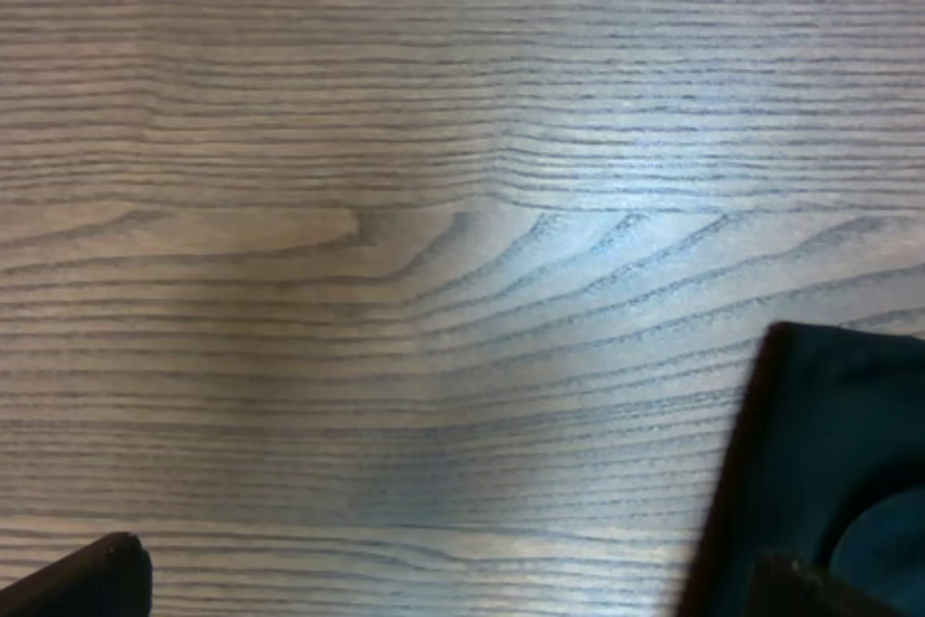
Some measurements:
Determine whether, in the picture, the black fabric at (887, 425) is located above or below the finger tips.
above
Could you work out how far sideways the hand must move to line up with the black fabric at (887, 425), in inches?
6.3 in right
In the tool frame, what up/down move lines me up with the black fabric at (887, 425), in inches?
2.1 in down
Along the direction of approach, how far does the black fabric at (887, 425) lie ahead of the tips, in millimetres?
121 mm
